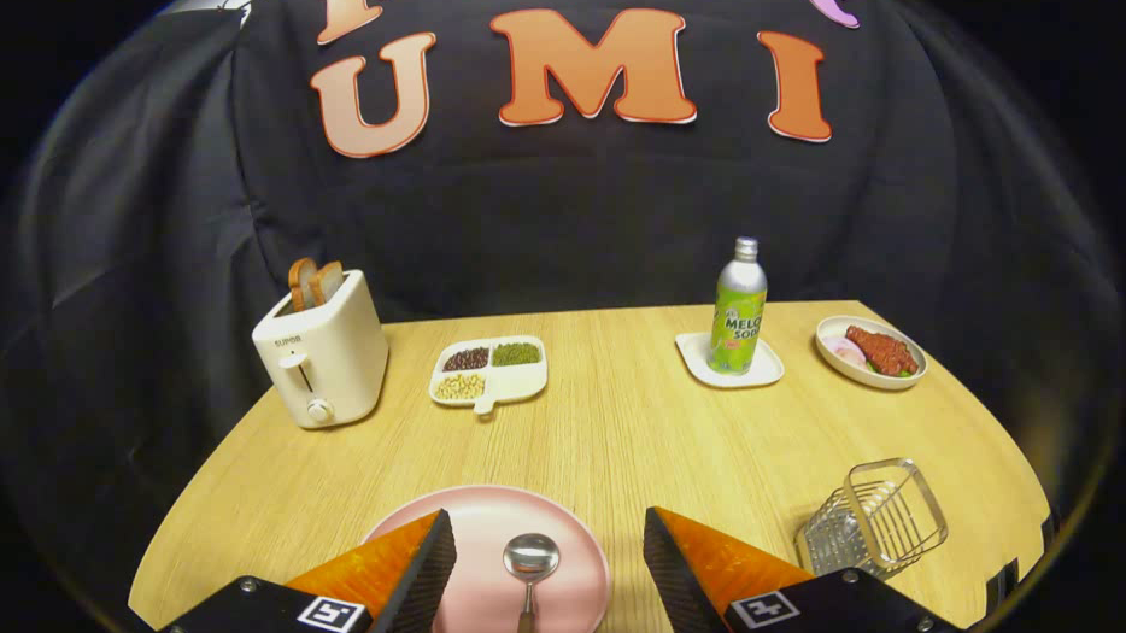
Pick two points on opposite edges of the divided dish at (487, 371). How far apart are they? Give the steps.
Actual span ≈ 16.1 cm
Opposite edges: (430, 382), (547, 371)
Apparent span = √((547 − 430)² + (382 − 371)²) = 118 px
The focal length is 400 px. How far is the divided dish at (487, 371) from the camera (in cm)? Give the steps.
Distance = focal length × actual span / apparent span = 400 × 16.1 / 118 = 54.6 cm
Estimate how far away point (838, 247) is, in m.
0.674
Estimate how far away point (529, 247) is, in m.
0.758
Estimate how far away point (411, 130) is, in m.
0.637
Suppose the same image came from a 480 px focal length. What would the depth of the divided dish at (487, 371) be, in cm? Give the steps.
Distance = focal length × actual span / apparent span = 480 × 16.1 / 118 = 65.5 cm
